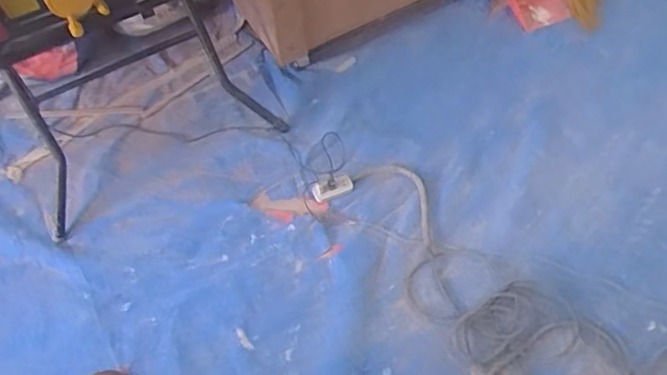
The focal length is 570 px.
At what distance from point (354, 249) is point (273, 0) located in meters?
0.77

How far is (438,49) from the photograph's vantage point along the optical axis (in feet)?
6.21

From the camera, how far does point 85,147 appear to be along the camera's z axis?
1.89 m

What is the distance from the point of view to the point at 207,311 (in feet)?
5.12

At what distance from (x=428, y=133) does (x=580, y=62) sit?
2.013ft

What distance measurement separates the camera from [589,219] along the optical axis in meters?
1.60

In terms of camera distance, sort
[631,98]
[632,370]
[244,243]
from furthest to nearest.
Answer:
[631,98]
[244,243]
[632,370]

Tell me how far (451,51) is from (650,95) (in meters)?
0.66

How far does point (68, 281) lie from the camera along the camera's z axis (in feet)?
5.38

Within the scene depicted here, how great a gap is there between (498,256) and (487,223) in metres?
0.10

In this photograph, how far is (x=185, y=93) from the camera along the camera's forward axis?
1.99 meters

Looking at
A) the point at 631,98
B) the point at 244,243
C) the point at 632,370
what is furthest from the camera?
the point at 631,98

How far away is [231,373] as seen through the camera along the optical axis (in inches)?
57.98

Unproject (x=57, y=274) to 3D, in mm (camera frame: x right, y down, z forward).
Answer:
(-798, 250, 1647)

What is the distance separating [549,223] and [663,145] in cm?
47.9

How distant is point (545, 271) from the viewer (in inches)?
60.33

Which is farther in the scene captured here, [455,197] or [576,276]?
[455,197]

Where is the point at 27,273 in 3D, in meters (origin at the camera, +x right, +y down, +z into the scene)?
(-0.889, 0.249, 1.660)

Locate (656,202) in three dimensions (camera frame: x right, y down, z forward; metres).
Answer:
(0.910, 0.041, 1.609)

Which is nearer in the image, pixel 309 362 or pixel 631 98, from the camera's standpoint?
pixel 309 362

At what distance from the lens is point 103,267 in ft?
5.41

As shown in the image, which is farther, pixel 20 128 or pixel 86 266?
pixel 20 128

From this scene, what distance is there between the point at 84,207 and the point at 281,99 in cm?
71.7
